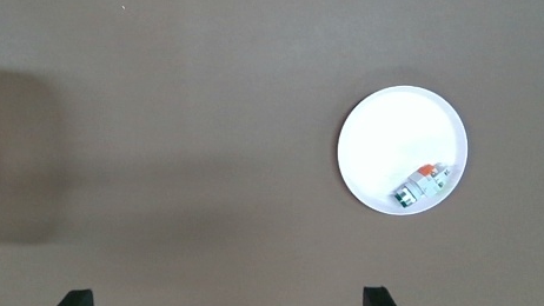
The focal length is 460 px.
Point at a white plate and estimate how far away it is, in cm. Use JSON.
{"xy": [402, 128], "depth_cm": 64.8}
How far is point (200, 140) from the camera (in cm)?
66.1
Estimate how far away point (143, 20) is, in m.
0.645
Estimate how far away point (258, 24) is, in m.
0.645
